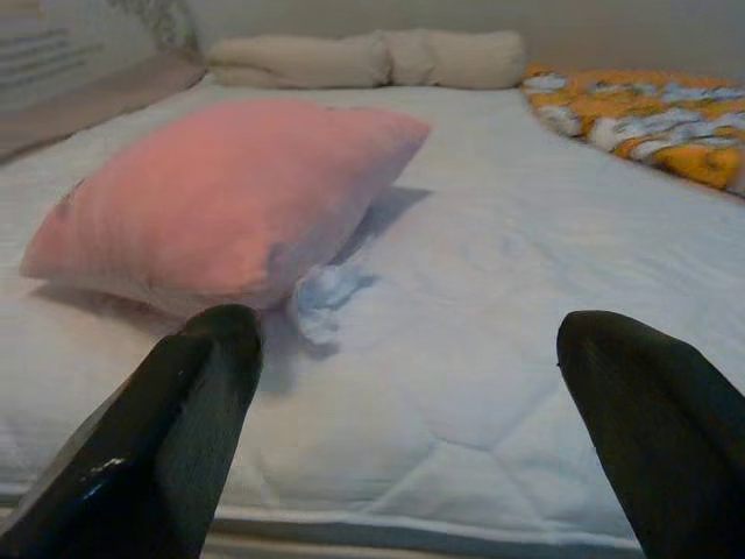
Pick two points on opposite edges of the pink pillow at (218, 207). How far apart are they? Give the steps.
Physical size ≈ 30.1 cm
Edges: (44, 221), (376, 196)
Size in the image = sqrt((376 - 44)^2 + (221 - 196)^2) = 333 px
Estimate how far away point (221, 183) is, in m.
0.362
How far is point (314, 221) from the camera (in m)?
0.391
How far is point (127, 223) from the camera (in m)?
0.351
